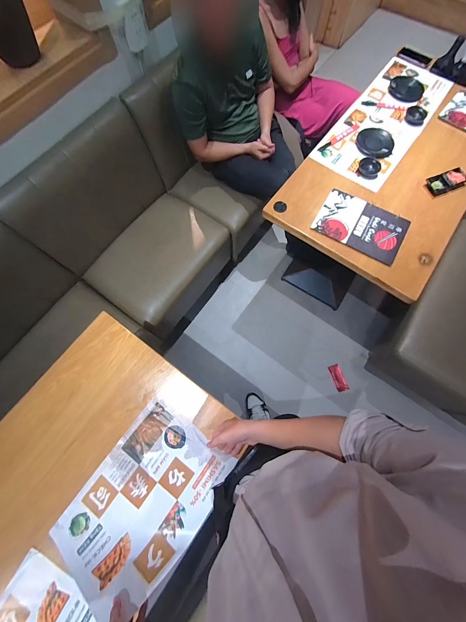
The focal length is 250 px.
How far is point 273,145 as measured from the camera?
41.10 inches

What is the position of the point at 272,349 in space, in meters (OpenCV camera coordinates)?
(0.230, 0.223, 1.428)

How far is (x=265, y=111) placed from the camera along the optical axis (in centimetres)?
108.1

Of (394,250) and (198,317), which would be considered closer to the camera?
(394,250)

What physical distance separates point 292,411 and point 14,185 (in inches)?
57.29

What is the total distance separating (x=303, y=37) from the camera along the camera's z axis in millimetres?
1158

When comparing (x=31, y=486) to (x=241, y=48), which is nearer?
(x=31, y=486)

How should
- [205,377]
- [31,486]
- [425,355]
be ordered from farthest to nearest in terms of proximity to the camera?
[205,377] → [425,355] → [31,486]

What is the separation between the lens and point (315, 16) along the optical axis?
1315 mm

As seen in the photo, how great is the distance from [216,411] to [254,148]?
107.3 centimetres

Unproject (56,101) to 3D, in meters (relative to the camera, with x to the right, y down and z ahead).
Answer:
(-0.569, -0.675, 0.792)

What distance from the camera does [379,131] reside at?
91.2cm

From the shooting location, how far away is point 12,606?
0.56 metres

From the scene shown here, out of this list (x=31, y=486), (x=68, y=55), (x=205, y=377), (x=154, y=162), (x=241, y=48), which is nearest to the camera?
(x=31, y=486)

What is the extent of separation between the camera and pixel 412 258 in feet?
2.64

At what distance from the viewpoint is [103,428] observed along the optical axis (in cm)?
68.0

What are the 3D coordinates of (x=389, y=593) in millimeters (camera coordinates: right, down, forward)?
(116, 208, 181)

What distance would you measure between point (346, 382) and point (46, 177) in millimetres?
1580

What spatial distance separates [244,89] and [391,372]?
5.088 feet

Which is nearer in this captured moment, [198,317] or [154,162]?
[154,162]

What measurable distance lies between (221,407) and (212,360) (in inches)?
28.42

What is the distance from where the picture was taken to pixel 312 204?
882 millimetres

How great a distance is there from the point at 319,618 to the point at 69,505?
26.85 inches
